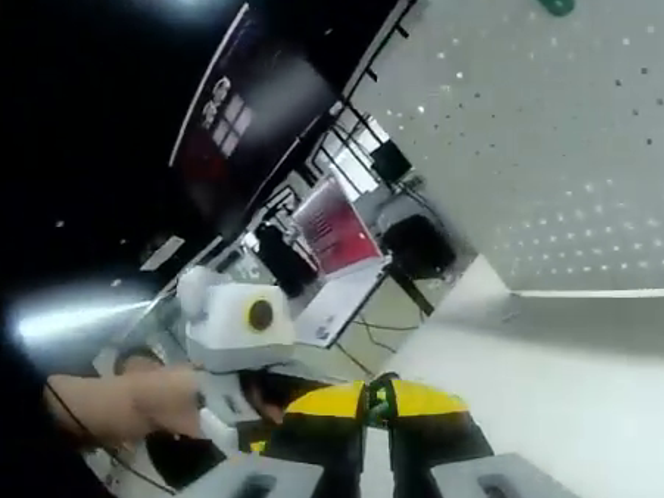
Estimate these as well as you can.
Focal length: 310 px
Query: How far off is the spot at (352, 81) from whoever took this picture?
(1) 181.7 inches
(2) 107.6 inches
Result: (1) 181.7 inches
Query: Tell me if the spot at (605, 372) is nearer to the camera than 5 inches.
(1) No
(2) Yes
Result: (1) No
Query: How far does the spot at (355, 146) lie from the point of view of this shot?
(1) 224.5 inches
(2) 55.0 inches
(3) 111.2 inches
(4) 27.2 inches
Result: (1) 224.5 inches
Query: Straight-line distance, the spot at (552, 190) to the spot at (605, 372)?
(1) 14.2 inches
(2) 4.2 inches
(3) 26.1 inches
(4) 7.8 inches
Result: (4) 7.8 inches
Query: If you measured straight from the spot at (461, 196) to the spot at (352, 81) with a ruler, what would you get?
(1) 44.9 inches
(2) 21.4 inches
(3) 197.8 inches
(4) 94.2 inches
Result: (3) 197.8 inches
Query: Which one is more in the foreground, the spot at (461, 196) or the spot at (158, 292)?
(1) the spot at (461, 196)
(2) the spot at (158, 292)
Result: (1) the spot at (461, 196)
Query: What is the Euclidean distance between the spot at (321, 324) and the spot at (158, 292)?
(1) 47.7 inches
(2) 136.7 inches
(3) 80.7 inches
(4) 231.4 inches
Result: (4) 231.4 inches
